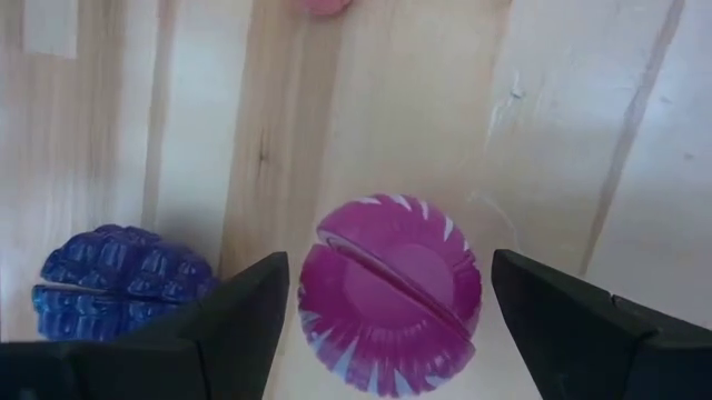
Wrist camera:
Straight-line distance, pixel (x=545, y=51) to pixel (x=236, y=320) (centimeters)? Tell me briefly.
Between pixel (x=545, y=51) and pixel (x=236, y=320), the distance is 11.2 centimeters.
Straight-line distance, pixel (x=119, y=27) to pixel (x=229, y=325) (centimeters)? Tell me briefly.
Between pixel (x=119, y=27) and pixel (x=229, y=325), the distance is 15.0 centimeters.
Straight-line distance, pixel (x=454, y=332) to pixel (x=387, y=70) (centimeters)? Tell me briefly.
Between pixel (x=454, y=332) and pixel (x=387, y=70), the distance is 8.5 centimeters.
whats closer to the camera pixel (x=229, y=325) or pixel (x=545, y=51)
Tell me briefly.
In the depth comparison of pixel (x=229, y=325) and pixel (x=545, y=51), the closer one is pixel (x=229, y=325).
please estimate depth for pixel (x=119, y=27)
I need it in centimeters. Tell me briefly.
The distance from the camera to pixel (x=119, y=27) is 15.2 centimeters.
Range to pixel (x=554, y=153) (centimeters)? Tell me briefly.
The camera is separated from pixel (x=554, y=153) by 11.1 centimeters.
